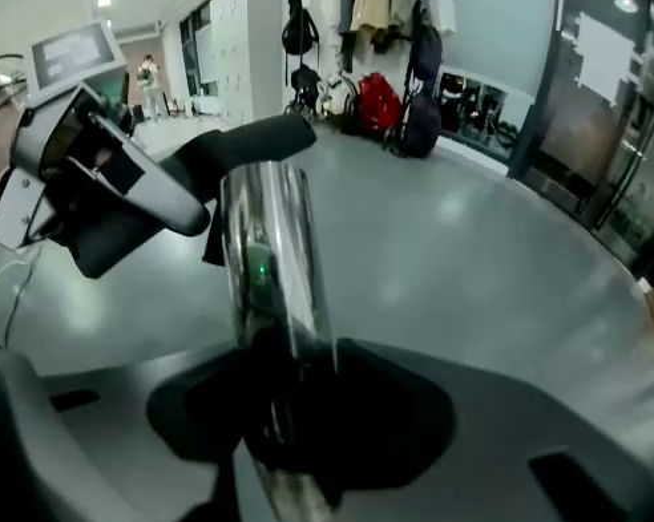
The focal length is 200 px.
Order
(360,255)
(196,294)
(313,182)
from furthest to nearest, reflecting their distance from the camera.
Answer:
(313,182) > (360,255) > (196,294)

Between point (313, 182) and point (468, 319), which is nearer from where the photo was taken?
point (468, 319)

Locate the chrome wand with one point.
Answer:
(273,261)

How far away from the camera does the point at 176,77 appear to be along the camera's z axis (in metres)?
3.166

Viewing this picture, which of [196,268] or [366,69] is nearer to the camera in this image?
[196,268]

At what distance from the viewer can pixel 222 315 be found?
0.411 meters

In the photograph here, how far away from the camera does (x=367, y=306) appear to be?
486mm

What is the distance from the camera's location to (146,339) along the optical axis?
13.17 inches

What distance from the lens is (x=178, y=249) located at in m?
0.511

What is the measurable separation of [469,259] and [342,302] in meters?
0.492

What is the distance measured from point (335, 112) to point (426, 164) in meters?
0.820

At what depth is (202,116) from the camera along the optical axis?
3178 millimetres

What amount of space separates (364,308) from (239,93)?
260.4 cm

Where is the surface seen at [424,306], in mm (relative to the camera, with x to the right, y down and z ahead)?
(253, 119, 503)

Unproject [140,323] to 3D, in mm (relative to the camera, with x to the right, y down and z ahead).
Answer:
(-433, 163, 351)

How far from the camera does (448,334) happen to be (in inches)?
18.07

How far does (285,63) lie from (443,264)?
254.0cm

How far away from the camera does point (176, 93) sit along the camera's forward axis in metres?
3.496
